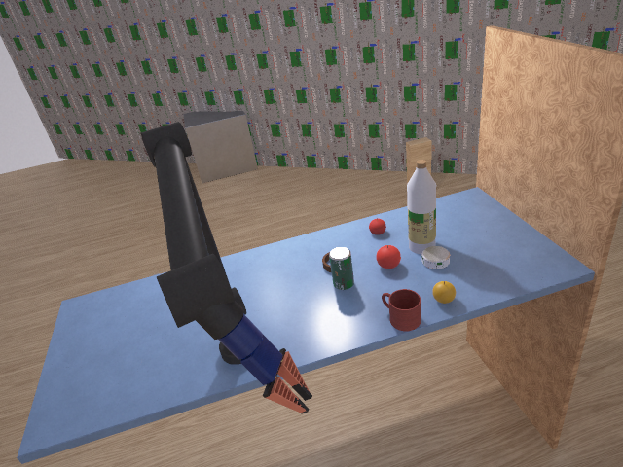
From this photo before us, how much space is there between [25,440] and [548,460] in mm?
1764

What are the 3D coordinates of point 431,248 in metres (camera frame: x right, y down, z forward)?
(0.383, 0.048, 1.466)

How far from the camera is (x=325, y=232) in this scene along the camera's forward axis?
169.6 centimetres

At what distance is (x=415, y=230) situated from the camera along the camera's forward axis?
4.807 ft

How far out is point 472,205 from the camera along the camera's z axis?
67.11 inches

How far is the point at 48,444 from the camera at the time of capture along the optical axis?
1.099 meters

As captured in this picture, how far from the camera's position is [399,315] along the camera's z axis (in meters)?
1.213

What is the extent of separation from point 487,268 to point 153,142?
1.019 metres

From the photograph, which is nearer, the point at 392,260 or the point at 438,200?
the point at 392,260

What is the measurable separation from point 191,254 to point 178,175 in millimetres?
237

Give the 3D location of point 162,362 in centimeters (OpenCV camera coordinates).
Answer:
(-41.2, 35.6, 126.8)

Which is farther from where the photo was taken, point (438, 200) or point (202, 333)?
point (438, 200)

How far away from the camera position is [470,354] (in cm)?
222.4

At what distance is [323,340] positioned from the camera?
1.253m

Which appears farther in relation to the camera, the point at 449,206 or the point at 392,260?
the point at 449,206

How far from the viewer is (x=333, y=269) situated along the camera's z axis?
4.522 feet

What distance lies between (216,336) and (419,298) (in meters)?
0.727
